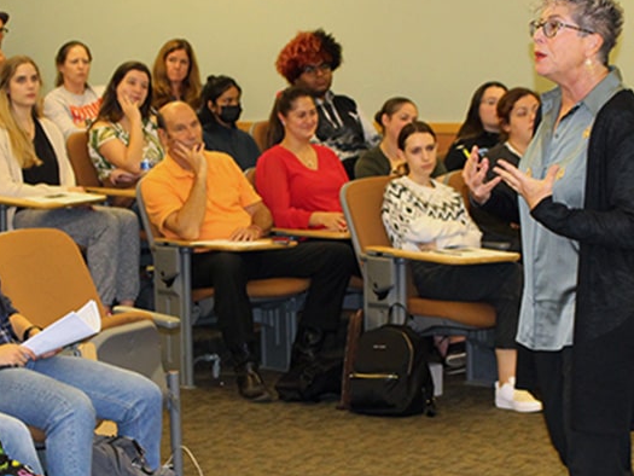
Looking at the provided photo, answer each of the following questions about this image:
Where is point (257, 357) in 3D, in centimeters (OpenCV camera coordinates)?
(-26, 52, 567)

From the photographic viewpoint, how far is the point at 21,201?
5.48 metres

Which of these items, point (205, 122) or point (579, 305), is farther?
point (205, 122)

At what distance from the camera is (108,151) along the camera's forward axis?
6.16m

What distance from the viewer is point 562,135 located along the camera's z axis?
2.78 m

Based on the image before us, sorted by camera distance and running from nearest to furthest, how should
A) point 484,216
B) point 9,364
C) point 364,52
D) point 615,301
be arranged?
point 615,301 → point 9,364 → point 484,216 → point 364,52

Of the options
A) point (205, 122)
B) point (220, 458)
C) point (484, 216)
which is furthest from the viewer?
point (205, 122)

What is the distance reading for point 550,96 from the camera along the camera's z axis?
9.46 feet

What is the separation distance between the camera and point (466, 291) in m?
5.09

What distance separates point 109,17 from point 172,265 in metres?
3.81

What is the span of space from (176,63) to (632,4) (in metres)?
2.64

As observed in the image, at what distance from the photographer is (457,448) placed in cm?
448

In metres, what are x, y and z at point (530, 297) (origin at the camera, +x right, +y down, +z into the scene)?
(0.46, 0.13, 2.80)

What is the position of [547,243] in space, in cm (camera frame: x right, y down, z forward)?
(49, 1, 277)

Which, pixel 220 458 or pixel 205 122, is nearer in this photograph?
pixel 220 458

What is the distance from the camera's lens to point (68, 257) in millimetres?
3970

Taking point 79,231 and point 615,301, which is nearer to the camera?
point 615,301

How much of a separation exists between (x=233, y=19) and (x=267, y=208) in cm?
300

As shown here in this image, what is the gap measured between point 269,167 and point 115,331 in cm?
211

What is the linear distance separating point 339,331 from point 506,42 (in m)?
2.74

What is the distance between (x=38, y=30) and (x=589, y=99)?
21.9 feet

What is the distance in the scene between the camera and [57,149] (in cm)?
607

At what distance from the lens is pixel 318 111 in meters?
6.89
